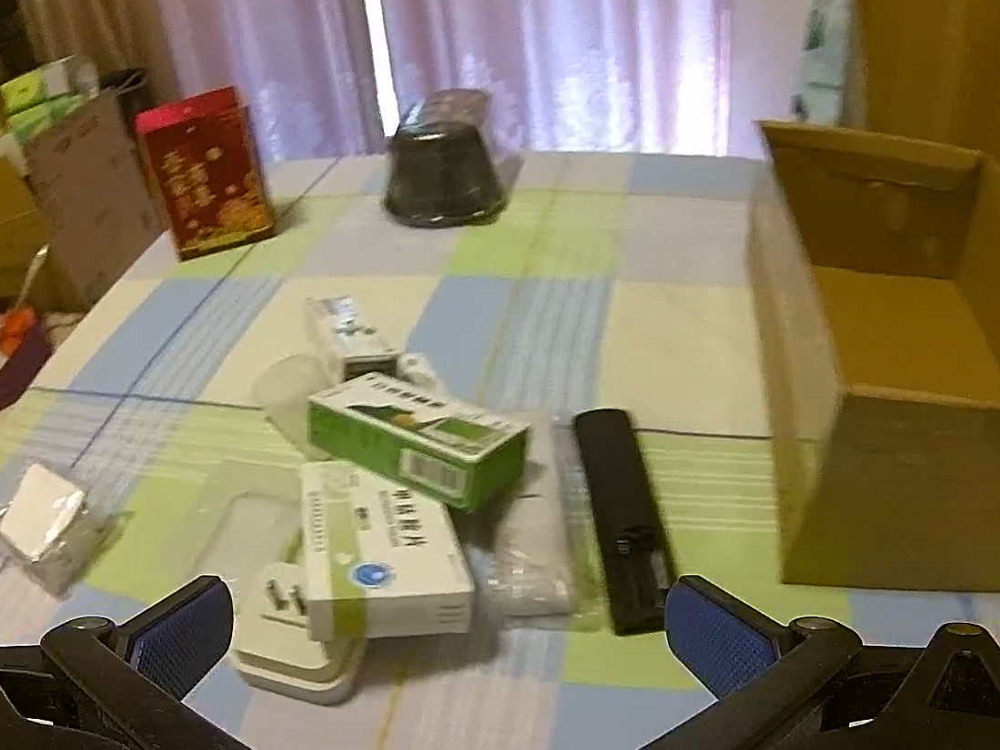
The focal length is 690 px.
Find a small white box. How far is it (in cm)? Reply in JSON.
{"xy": [381, 553], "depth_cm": 30.3}
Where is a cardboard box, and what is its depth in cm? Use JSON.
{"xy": [975, 422], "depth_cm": 21.7}
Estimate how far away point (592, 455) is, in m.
0.388
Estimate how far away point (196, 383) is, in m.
0.510
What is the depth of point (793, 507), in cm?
30.3
